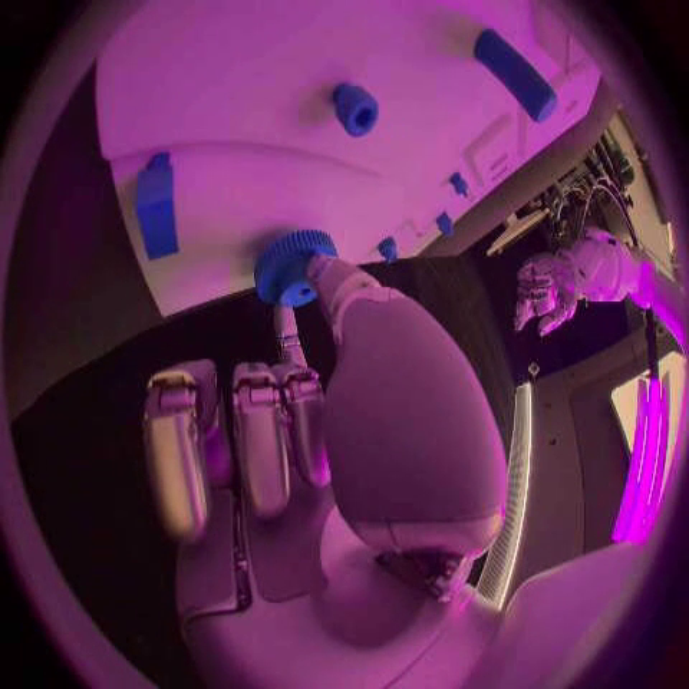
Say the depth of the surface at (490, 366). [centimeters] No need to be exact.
142 cm.
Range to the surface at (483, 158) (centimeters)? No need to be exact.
12 cm.
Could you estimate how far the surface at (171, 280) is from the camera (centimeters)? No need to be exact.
9 cm.
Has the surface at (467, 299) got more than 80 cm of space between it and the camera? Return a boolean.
True
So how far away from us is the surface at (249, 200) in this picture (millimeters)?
78 mm.
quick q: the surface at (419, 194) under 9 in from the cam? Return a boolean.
True
